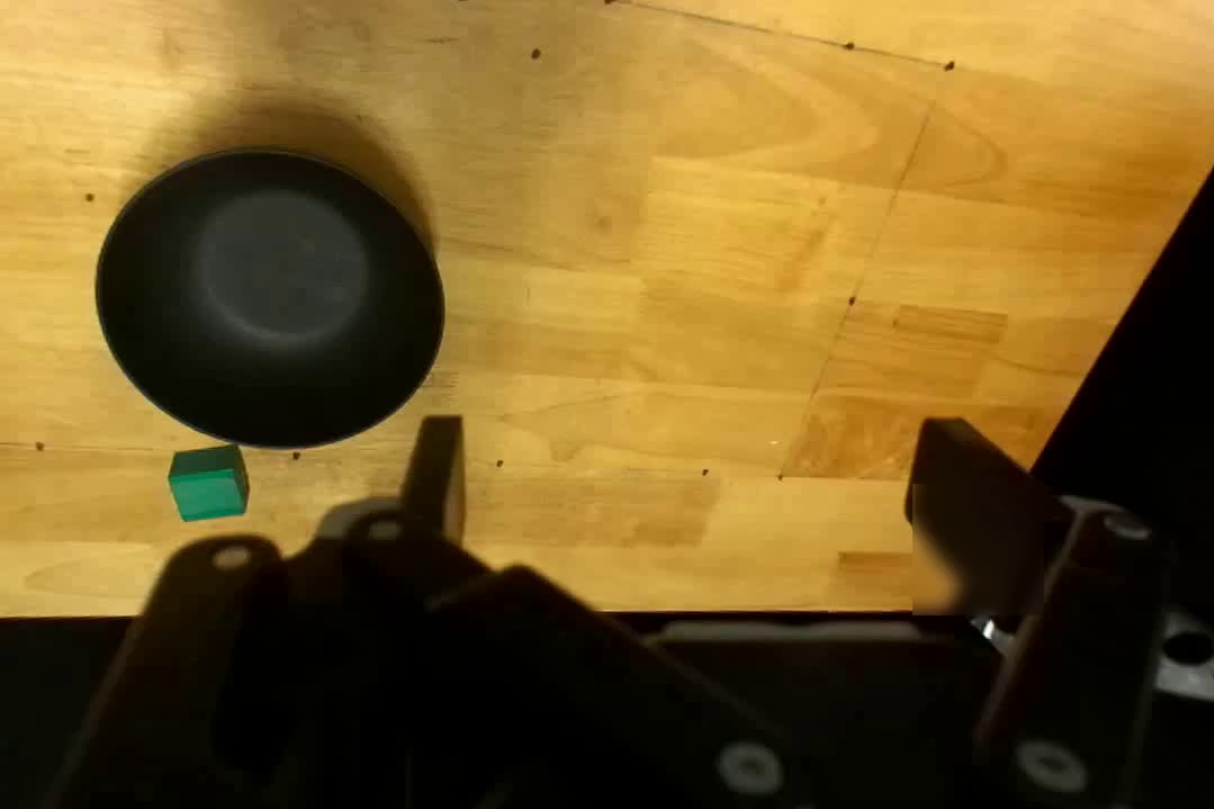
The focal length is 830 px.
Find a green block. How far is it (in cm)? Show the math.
Position in the image: (207, 484)
Edges: (170, 488), (245, 479)
Size in pixels = √((245 - 170)² + (488 - 479)²) = 76 px
Actual size ≈ 4.6 cm
Depth = focal length × actual size / size in pixels = 830 × 4.6 / 76 = 50.2 cm
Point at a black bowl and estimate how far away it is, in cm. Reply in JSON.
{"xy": [270, 298], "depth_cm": 48.6}
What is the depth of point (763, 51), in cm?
46.6
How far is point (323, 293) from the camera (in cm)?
48.9
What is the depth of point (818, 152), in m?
0.50
